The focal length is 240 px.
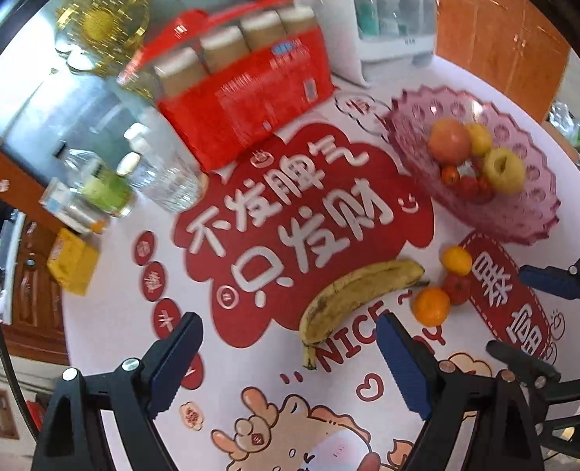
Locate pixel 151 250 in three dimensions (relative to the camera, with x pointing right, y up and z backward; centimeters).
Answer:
(-22.0, -2.0, -33.9)

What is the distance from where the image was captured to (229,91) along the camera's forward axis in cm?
27.3

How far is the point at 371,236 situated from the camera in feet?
0.90

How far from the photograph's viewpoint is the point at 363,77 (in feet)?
1.24

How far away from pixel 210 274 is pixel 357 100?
0.39 m

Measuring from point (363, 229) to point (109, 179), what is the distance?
421mm

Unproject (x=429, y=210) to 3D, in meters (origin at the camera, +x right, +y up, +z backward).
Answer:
(0.178, 0.034, -0.271)

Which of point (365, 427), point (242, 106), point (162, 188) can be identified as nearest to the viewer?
point (365, 427)

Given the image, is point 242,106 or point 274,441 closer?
point 274,441

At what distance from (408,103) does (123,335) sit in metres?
0.55

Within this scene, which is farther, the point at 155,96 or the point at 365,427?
the point at 155,96

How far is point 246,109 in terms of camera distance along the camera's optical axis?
31.0 cm

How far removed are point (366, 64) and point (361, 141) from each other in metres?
0.18

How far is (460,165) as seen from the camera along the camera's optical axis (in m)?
0.27

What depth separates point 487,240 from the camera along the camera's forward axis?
235mm

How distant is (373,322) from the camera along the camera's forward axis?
23.2cm

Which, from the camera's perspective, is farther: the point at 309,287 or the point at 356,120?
the point at 356,120

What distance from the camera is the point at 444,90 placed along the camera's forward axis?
0.28 metres

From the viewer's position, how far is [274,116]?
352 mm

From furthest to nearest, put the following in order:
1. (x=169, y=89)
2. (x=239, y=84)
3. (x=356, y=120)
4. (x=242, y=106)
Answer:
(x=356, y=120)
(x=242, y=106)
(x=239, y=84)
(x=169, y=89)

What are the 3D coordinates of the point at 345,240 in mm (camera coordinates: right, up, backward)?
(65, -6, -278)

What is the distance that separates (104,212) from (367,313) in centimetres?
49.2

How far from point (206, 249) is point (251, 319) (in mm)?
118
